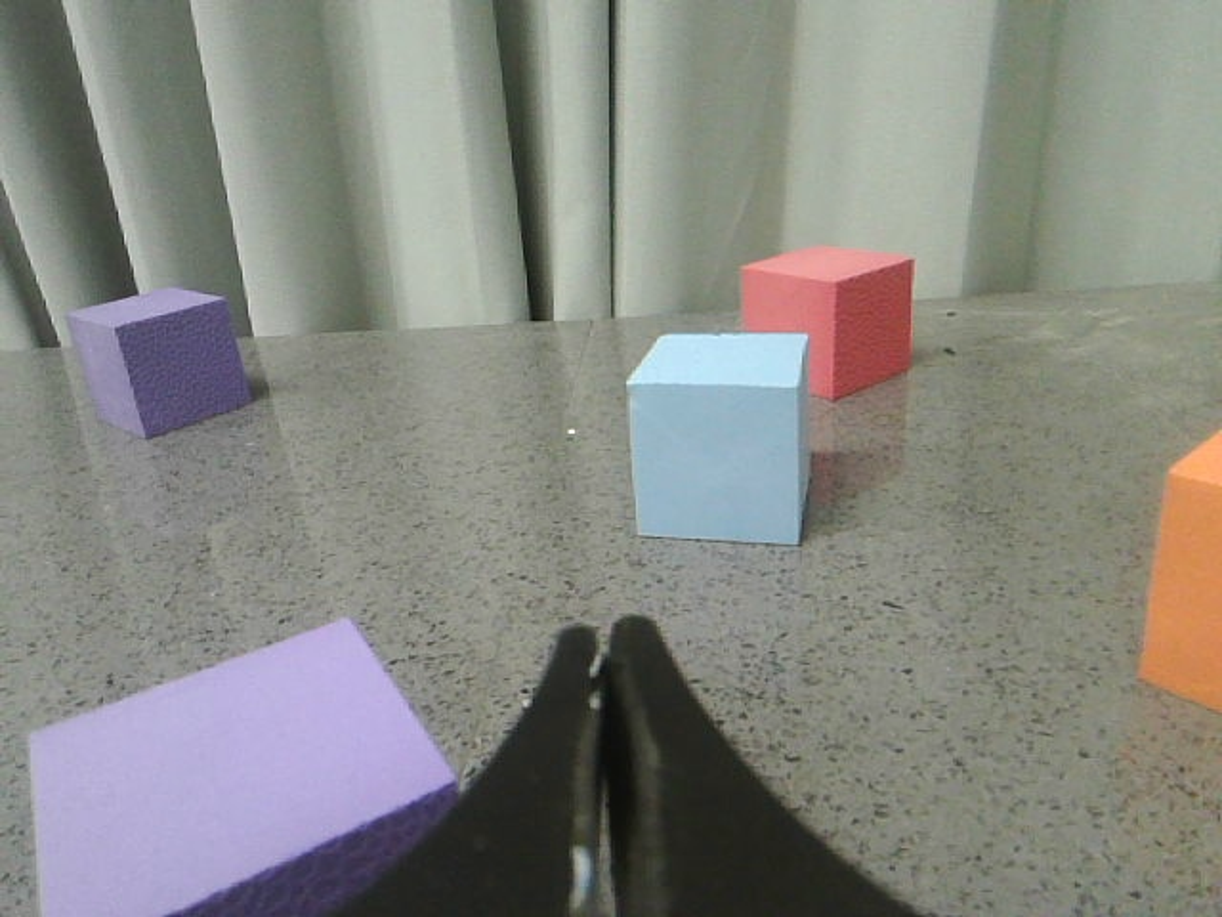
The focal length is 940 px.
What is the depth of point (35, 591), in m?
0.348
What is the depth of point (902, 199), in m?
0.607
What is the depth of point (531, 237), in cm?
64.3
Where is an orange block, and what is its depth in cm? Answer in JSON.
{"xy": [1180, 658], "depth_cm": 24.6}
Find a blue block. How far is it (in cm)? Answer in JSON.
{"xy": [715, 400], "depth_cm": 32.6}
